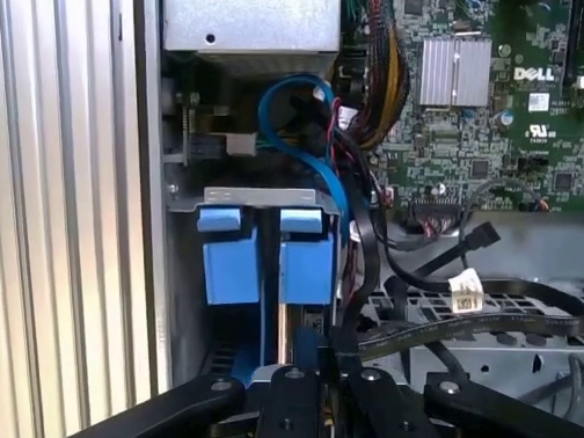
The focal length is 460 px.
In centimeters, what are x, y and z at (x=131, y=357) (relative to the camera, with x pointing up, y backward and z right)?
(-11.0, -36.3, -12.7)

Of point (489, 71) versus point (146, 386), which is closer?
point (489, 71)

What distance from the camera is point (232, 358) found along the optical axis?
0.277m

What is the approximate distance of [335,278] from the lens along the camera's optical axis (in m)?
0.192

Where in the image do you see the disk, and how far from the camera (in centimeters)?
[306,268], 18.5 centimeters

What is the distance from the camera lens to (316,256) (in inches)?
7.23

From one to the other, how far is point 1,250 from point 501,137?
1.225 ft

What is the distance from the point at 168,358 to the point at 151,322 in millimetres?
18

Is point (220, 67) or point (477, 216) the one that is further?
point (477, 216)

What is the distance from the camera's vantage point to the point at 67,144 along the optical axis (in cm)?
32.9

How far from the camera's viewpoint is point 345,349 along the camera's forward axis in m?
0.141

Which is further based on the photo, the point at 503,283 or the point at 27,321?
the point at 27,321

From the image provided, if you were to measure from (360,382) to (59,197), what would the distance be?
300 mm

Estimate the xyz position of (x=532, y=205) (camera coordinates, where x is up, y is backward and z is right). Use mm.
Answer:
(9, -306, 160)

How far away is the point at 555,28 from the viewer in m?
0.290

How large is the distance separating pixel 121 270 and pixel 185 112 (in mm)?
201

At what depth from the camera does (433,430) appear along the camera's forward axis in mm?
86

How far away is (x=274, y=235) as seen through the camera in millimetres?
193
